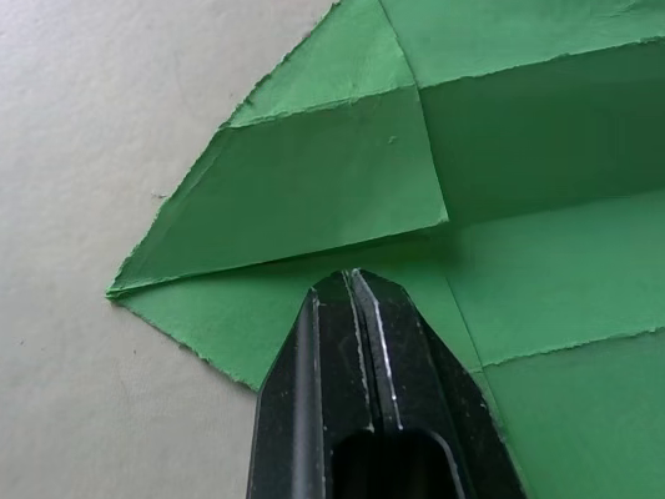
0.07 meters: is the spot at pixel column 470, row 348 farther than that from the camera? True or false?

true

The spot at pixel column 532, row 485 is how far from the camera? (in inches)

3.4

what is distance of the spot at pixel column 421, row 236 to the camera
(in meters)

0.110

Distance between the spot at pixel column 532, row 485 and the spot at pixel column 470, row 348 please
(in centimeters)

2.6

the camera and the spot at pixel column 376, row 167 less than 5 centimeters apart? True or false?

false

